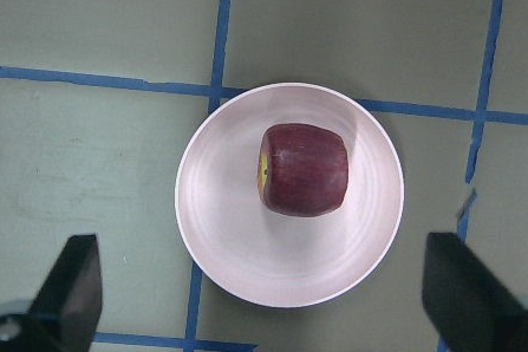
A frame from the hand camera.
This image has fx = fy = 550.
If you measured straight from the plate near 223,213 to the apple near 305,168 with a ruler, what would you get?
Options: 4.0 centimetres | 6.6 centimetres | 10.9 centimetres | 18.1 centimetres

10.9 centimetres

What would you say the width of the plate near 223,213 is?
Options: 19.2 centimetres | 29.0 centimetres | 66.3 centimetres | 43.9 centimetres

19.2 centimetres

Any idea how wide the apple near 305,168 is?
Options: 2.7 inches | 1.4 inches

2.7 inches

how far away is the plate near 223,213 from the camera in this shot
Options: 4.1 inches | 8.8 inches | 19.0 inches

19.0 inches

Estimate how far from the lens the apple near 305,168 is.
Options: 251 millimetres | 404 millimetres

404 millimetres

